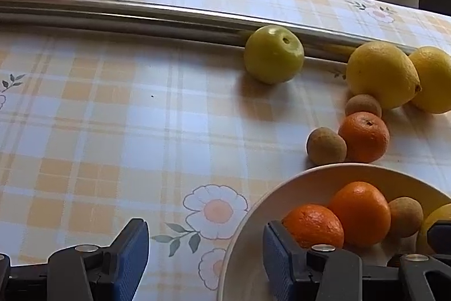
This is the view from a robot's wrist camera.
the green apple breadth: 47 mm
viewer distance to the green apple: 318 mm
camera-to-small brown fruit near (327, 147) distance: 279 mm
